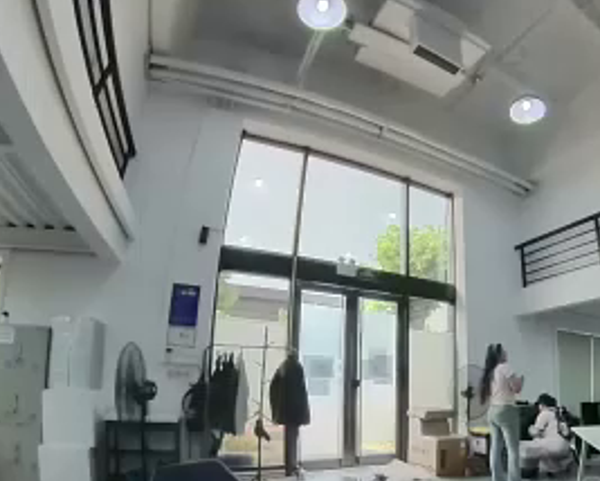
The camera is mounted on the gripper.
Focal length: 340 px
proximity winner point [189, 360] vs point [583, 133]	point [189, 360]
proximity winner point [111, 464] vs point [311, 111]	point [111, 464]
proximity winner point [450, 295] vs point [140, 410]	point [140, 410]
